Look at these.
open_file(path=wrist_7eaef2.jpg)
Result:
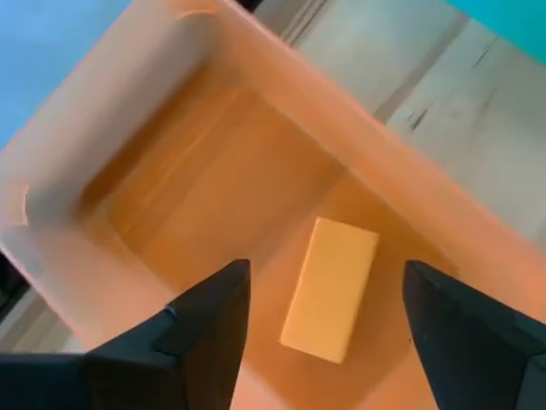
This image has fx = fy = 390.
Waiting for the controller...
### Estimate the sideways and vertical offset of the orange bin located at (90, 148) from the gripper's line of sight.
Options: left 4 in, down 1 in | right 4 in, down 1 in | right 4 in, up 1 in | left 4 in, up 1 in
left 4 in, up 1 in

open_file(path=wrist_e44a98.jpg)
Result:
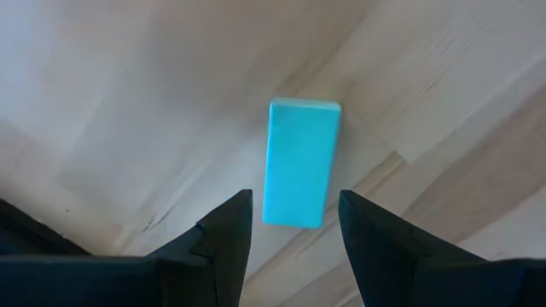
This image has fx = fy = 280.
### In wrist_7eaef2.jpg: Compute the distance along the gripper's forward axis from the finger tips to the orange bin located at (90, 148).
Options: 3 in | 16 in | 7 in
3 in

